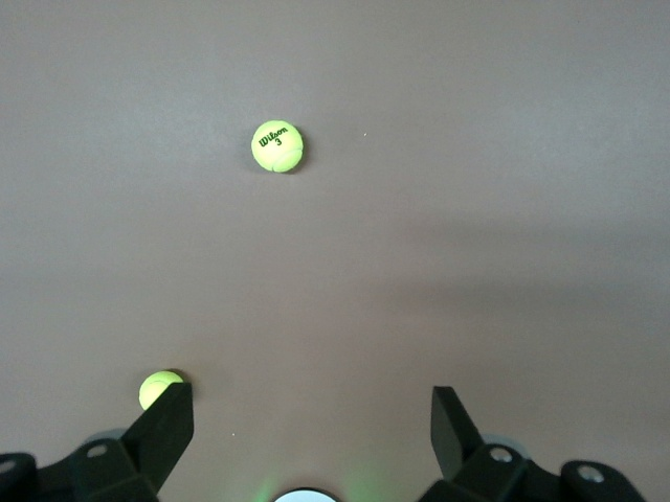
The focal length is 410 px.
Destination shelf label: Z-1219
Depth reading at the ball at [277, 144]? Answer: approximately 52.7 centimetres
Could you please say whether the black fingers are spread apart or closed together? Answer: Spread apart
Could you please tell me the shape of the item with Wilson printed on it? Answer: It is round, like a sphere.
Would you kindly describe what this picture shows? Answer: Two yellow-green tennis balls rest on a plain greyish surface, with two black gripper fingers and part of a pale rounded object at the bottom edge.
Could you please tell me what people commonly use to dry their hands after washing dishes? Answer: A towel
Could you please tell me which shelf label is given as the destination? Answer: The destination shelf label is Z-1219.
